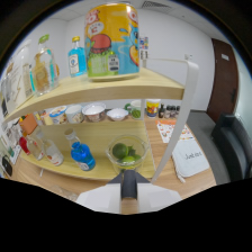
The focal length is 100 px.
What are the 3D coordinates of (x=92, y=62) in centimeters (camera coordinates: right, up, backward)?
(-2.8, 5.5, -6.7)

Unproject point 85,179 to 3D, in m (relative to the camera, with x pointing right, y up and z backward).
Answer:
(-0.157, -0.201, -0.312)

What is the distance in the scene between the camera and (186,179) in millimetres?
288

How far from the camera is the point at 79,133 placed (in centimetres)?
28.3

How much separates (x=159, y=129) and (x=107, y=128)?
331mm

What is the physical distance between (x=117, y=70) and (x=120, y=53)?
0.60 inches

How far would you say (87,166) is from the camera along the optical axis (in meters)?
0.172

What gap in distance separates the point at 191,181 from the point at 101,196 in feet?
1.253

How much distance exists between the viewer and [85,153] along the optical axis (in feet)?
0.526

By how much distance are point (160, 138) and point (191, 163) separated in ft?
0.673

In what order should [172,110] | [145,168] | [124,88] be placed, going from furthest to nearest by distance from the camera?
[172,110], [145,168], [124,88]

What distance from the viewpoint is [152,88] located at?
67mm

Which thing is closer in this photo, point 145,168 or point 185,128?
point 145,168

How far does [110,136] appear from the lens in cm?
26.9

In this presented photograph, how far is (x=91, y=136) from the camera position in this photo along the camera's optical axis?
0.890ft

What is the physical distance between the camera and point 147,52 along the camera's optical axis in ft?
4.465

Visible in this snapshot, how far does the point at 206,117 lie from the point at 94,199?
2.869 meters

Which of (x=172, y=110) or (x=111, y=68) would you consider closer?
(x=111, y=68)

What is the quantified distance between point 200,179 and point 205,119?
2.329 m

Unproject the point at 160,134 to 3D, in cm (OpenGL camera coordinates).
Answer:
(18.1, -4.1, -49.7)

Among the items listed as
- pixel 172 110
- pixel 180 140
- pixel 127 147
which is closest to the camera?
pixel 127 147

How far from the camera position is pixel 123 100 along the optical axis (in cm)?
200.5

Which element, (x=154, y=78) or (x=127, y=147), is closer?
(x=154, y=78)
